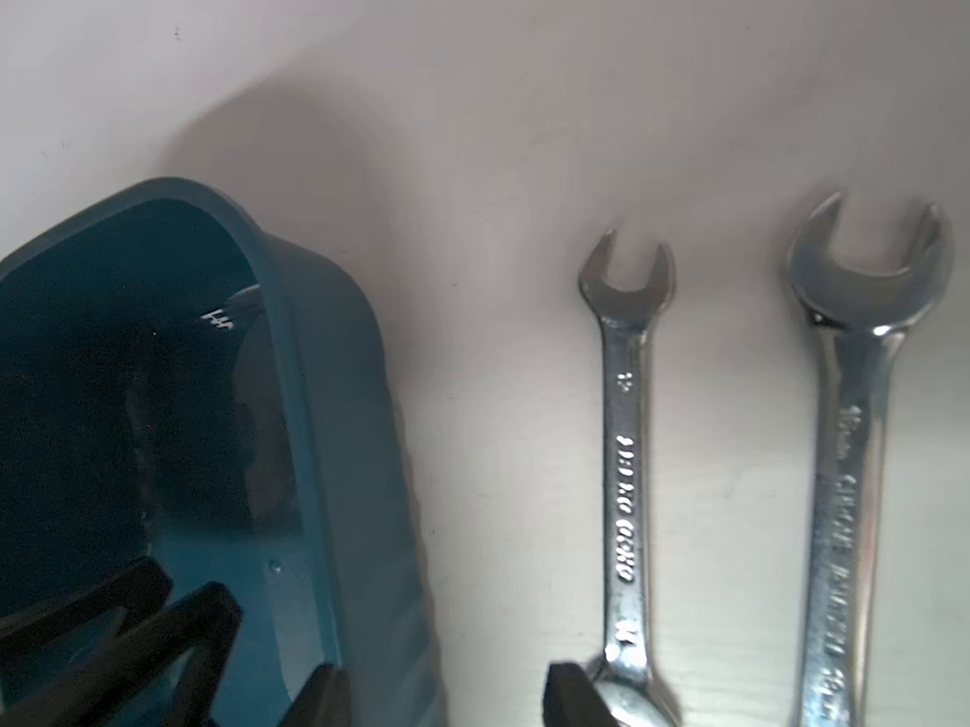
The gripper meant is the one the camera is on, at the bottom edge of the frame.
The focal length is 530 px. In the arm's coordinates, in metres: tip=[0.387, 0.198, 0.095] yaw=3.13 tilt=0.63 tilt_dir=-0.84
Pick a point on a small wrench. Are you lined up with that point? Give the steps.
Small wrench: pixel (626, 313)
Spot straight below the gripper: (554, 556)
Error right in the image ~ 0.020 m
Error up in the image ~ 0.070 m
Image right, in the arm's axes = (cos(yaw), sin(yaw)) = (cos(3.13), sin(3.13)) = (-1.000, 0.012)
Image up, in the arm's axes = (-sin(yaw), cos(yaw)) = (-0.012, -1.000)
Move = error right * image right + error up * image up = 0.020 * (-1.000, 0.012) + 0.070 * (-0.012, -1.000) = (-0.021, -0.070) m
Target = tip + move = (0.387, 0.198) + (-0.021, -0.070) = (0.366, 0.128) m
Length of the move = sqrt((-0.021)**2 + (-0.070)**2) = 0.073 m
Lined up (within 0.02 m)? 0.073 >= 0.02, so no
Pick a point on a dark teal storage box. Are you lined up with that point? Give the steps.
Dark teal storage box: pixel (178, 402)
Spot straight below the gripper: (554, 556)
Error right in the image ~ -0.166 m
Error up in the image ~ 0.041 m
Image right, in the arm's axes = (cos(yaw), sin(yaw)) = (cos(3.13), sin(3.13)) = (-1.000, 0.012)
Image up, in the arm's axes = (-sin(yaw), cos(yaw)) = (-0.012, -1.000)
Move = error right * image right + error up * image up = -0.166 * (-1.000, 0.012) + 0.041 * (-0.012, -1.000) = (0.166, -0.043) m
Target = tip + move = (0.387, 0.198) + (0.166, -0.043) = (0.553, 0.155) m
Length of the move = sqrt(0.166**2 + (-0.043)**2) = 0.171 m
Lined up (within 0.02 m)? 0.171 >= 0.02, so no
